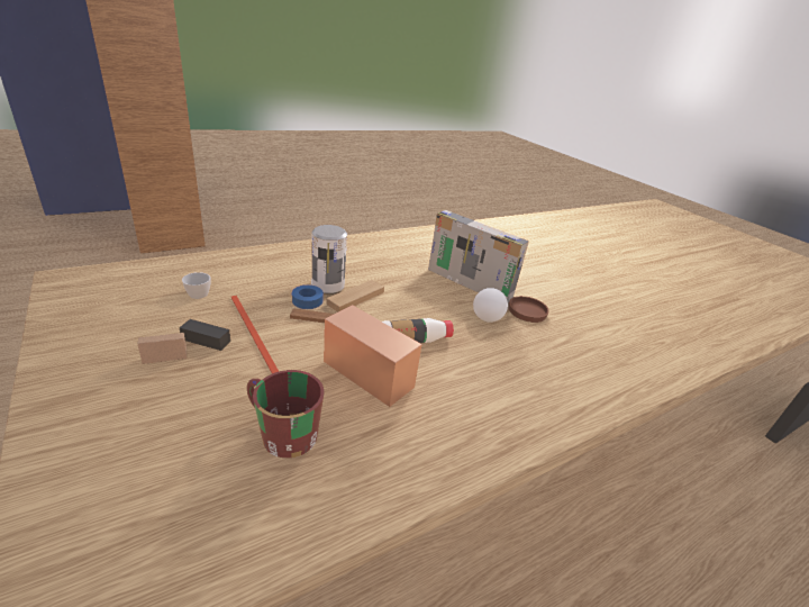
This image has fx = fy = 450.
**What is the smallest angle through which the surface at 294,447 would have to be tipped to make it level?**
about 84 deg

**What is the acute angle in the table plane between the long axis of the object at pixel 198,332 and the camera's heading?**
about 79 deg

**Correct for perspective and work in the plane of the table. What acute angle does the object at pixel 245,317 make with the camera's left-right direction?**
about 58 deg

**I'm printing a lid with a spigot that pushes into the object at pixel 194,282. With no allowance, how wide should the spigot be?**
about 1.8 inches

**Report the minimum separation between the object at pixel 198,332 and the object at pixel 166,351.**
about 0.9 inches

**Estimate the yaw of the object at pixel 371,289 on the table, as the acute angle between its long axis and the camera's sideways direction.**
about 48 deg

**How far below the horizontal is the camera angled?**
about 32 deg

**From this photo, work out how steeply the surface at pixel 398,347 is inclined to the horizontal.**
about 0 deg

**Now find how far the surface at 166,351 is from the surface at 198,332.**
about 2.1 inches

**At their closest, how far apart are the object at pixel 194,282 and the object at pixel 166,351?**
about 5.9 inches

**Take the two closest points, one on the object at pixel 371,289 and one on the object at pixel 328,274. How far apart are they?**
about 0.7 inches

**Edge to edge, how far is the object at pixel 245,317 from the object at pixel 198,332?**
about 1.3 inches

